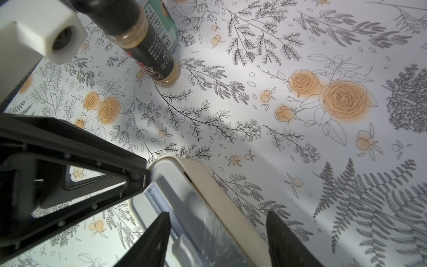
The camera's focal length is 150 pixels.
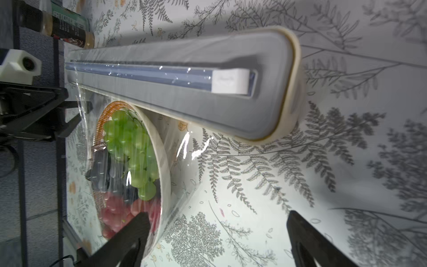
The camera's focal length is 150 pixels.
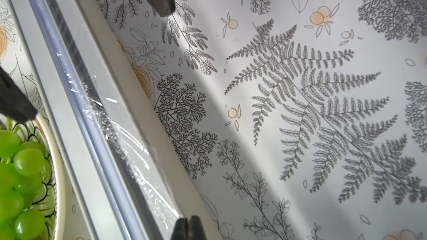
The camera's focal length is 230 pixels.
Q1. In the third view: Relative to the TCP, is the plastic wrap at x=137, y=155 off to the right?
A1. no

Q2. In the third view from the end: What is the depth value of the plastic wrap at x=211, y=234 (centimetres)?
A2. 9.6

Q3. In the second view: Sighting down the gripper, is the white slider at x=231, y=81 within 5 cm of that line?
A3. no

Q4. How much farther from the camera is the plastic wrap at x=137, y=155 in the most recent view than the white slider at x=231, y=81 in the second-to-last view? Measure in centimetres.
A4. 5.5

